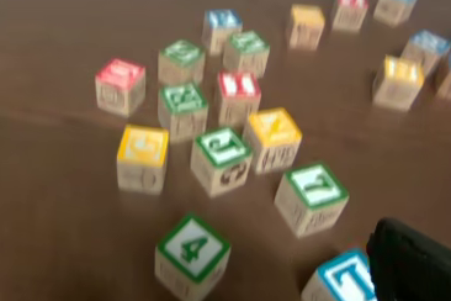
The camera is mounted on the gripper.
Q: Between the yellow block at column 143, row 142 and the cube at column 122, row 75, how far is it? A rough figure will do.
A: 3 inches.
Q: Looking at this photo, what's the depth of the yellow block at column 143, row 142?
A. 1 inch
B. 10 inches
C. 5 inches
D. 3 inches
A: B
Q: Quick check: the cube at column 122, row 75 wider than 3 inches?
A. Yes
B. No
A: B
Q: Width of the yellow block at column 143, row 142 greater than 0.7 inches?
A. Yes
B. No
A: A
